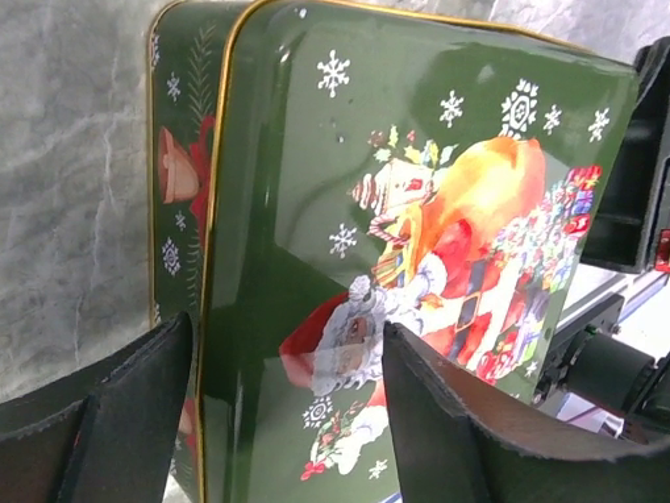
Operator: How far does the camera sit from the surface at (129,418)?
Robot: I'd estimate 4 inches.
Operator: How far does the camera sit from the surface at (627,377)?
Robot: I'd estimate 18 inches.
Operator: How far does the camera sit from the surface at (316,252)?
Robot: I'd estimate 5 inches.
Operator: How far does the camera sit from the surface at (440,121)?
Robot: I'd estimate 5 inches.
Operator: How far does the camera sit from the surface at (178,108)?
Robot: I'd estimate 5 inches.
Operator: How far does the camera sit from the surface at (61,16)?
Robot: I'd estimate 5 inches.
